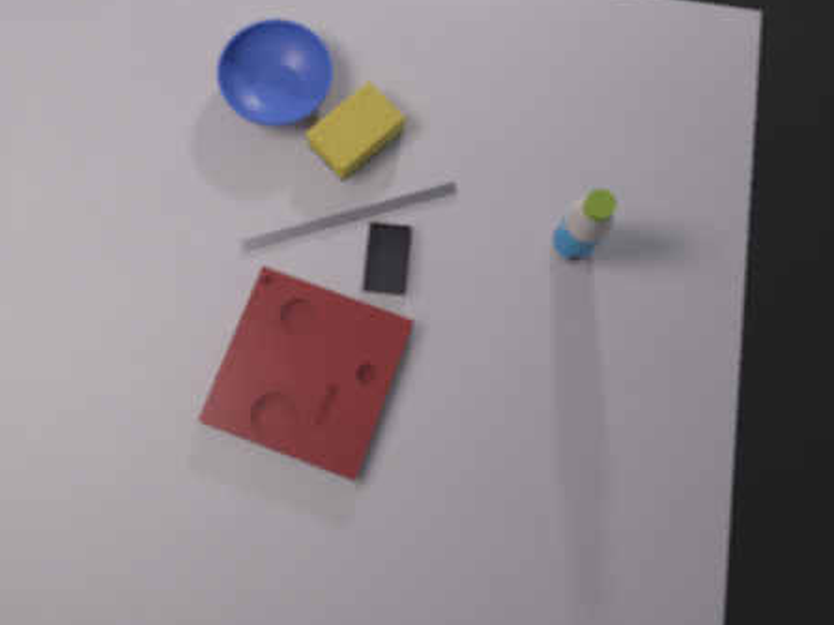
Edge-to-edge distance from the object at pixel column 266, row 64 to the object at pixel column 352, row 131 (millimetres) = 13
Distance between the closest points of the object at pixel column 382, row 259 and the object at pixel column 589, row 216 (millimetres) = 154
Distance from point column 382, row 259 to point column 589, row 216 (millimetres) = 234
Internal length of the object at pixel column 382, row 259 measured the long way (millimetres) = 74
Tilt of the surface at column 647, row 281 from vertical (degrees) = 90
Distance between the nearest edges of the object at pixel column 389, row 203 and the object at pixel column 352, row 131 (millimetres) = 37
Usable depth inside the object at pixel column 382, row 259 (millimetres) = 10
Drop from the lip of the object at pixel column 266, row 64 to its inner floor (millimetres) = 35
